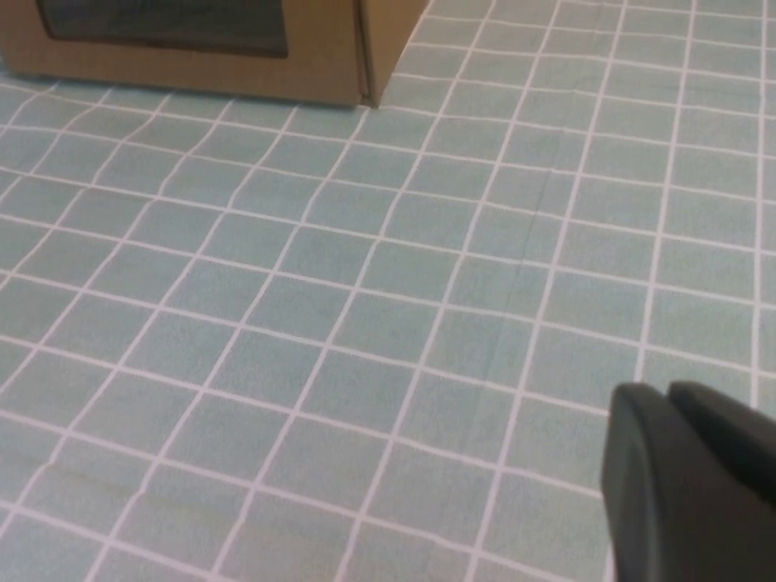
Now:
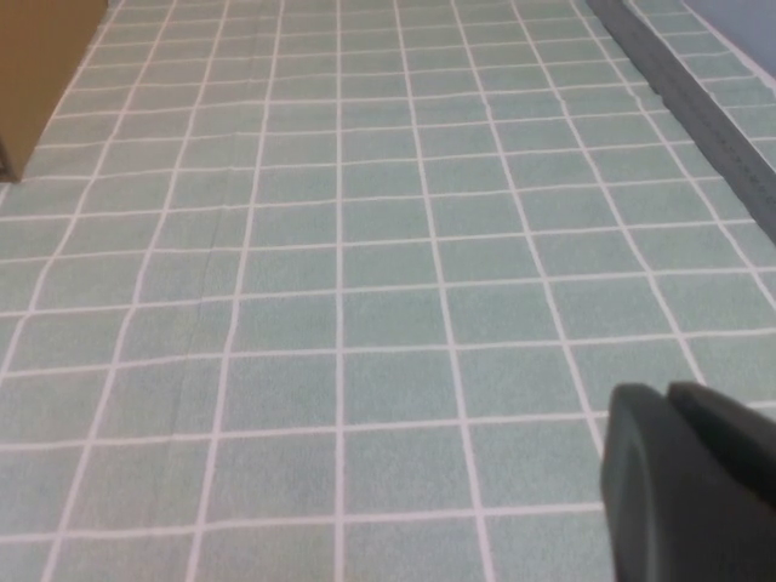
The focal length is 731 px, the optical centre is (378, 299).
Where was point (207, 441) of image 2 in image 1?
[513, 396]
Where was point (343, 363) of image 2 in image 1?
[644, 358]
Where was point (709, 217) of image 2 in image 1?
out of view
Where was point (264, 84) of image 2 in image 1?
[610, 38]
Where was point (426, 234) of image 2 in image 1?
[751, 244]
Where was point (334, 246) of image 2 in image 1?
[653, 235]
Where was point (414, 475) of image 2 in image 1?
hidden
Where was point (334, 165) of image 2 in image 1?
[667, 145]
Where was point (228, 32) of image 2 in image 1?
out of view
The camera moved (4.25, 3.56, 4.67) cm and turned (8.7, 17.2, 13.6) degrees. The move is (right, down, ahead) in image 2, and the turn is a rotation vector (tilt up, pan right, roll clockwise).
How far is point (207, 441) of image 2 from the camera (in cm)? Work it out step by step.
Same point in image 1: (513, 396)
Lens distortion: small
With the camera's turn undone = (513, 396) rotated by (-8.7, -17.2, -13.6) degrees = (327, 500)
Parallax in x = 327 − 207 = 120 px
Pixels from centre = 327 − 378 = -51 px
Depth = (focal length × move right − pixels from centre × move ahead) ÷ parallax = (731 × 4.25 − (-51) × 4.67) ÷ 120 = (3106.75 − (-238.17)) ÷ 120 = 3344.92 ÷ 120 = 27.9 cm
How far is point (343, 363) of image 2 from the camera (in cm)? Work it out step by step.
Same point in image 1: (644, 358)
Lens distortion: small
With the camera's turn undone = (644, 358) rotated by (-8.7, -17.2, -13.6) degrees = (437, 428)
Parallax in x = 437 − 343 = 94 px
Pixels from centre = 437 − 378 = 59 px
Depth = (focal length × move right − pixels from centre × move ahead) ÷ parallax = (731 × 4.25 − 59 × 4.67) ÷ 94 = (3106.75 − 275.53) ÷ 94 = 2831.22 ÷ 94 = 30.1 cm
